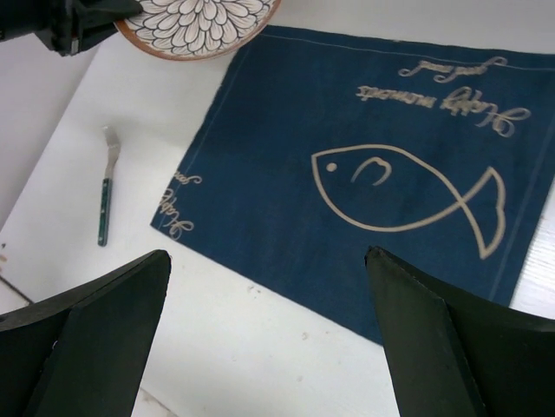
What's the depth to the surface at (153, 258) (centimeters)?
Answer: 13.1
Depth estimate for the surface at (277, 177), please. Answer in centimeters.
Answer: 46.2
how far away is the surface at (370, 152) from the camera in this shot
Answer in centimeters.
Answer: 42.3
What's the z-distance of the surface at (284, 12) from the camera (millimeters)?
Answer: 547
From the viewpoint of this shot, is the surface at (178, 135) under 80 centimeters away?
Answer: yes
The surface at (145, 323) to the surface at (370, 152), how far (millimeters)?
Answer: 359
